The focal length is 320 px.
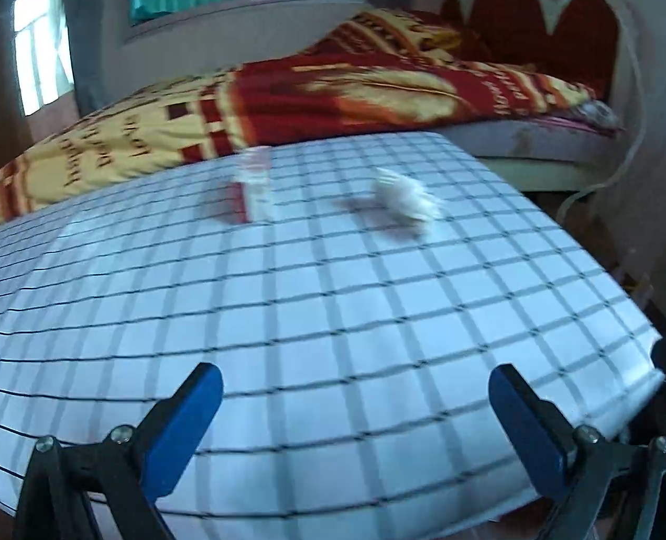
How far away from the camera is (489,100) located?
55.5 cm

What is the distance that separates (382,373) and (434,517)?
0.305 ft

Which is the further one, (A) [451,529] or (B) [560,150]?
(B) [560,150]

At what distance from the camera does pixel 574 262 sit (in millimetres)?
244

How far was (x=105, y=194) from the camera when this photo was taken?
0.46 meters

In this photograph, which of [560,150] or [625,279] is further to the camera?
[625,279]

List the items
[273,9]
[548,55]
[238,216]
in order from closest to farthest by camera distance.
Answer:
[238,216] → [548,55] → [273,9]

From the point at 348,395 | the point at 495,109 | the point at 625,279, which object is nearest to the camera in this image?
the point at 348,395

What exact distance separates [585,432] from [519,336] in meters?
0.15

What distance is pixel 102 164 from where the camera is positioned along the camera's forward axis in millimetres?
490

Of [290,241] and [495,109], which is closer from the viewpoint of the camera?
[290,241]

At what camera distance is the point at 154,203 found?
39.9 centimetres

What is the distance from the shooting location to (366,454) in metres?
0.15

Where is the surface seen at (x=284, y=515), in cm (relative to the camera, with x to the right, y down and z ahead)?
(-2.7, 12.2, 12.5)

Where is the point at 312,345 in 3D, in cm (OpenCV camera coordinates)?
(-1.4, 5.0, 20.8)

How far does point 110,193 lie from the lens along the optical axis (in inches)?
17.93

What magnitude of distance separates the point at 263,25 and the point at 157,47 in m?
0.68

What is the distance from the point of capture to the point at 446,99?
54.6 centimetres

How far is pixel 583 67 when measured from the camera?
0.64 metres

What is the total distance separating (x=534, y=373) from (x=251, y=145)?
534mm

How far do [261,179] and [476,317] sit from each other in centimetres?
23.3

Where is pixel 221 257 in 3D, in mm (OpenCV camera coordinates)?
(-106, -12, 292)

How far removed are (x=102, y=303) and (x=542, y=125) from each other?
2.938 feet
